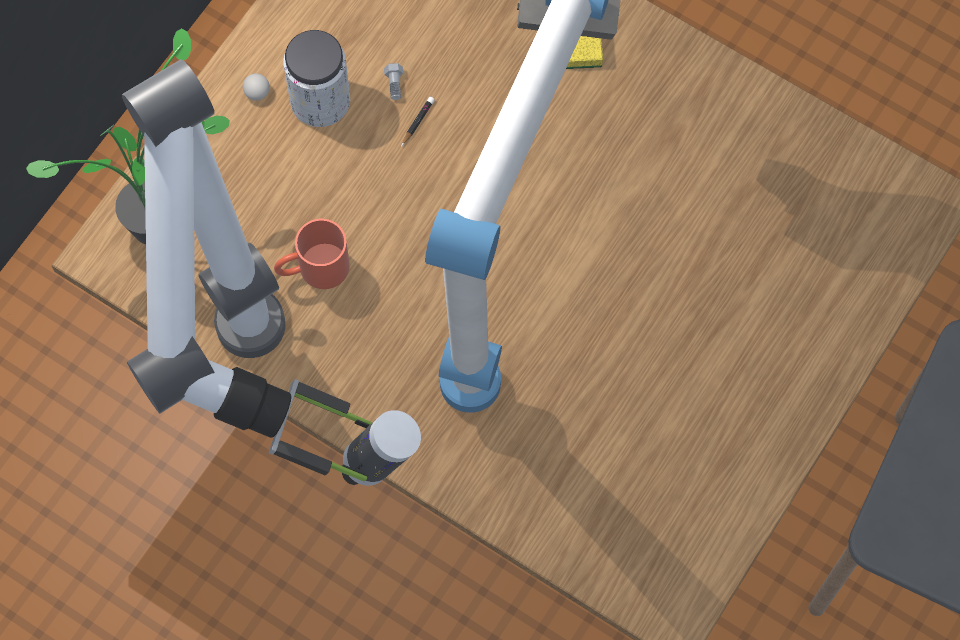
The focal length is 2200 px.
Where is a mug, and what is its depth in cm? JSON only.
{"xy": [319, 255], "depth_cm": 319.4}
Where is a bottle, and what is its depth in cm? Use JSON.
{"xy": [382, 447], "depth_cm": 269.0}
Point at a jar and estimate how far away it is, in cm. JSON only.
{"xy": [317, 78], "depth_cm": 312.6}
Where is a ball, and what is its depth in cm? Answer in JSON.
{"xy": [256, 86], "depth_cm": 324.8}
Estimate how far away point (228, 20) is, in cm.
413.9
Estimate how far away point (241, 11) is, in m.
4.145
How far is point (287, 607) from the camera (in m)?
3.757
